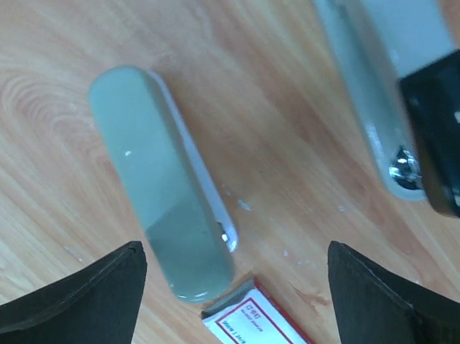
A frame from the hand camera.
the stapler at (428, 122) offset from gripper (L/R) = Right: 8 centimeters
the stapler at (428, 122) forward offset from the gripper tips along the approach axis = 3 centimeters
